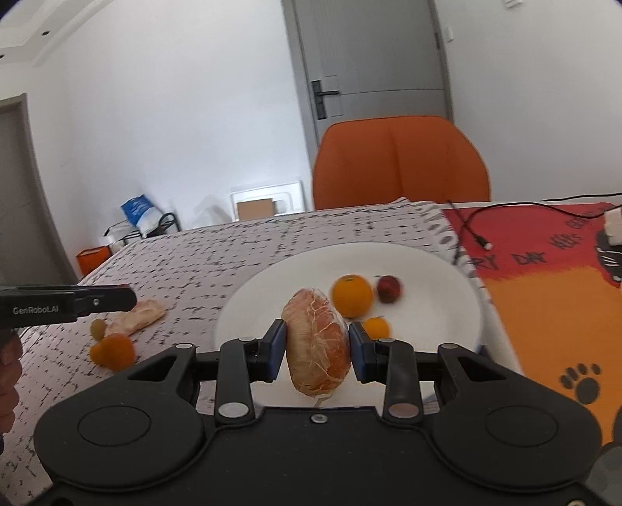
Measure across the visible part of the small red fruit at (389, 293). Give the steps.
Real span ≈ 2.6 cm
Opposite edges: (389, 275), (389, 304)
Span in the image = 304 - 275 = 29 px
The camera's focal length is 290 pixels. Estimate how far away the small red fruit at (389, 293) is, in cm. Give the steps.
Distance from the camera = focal length × real span / span in the image = 290 × 2.6 / 29 = 26.0 cm
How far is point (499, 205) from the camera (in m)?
0.453
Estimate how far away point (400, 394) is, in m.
0.064
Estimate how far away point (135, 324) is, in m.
0.281
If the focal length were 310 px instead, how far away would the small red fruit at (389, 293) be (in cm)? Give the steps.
Distance from the camera = focal length × real span / span in the image = 310 × 2.6 / 29 = 27.8 cm
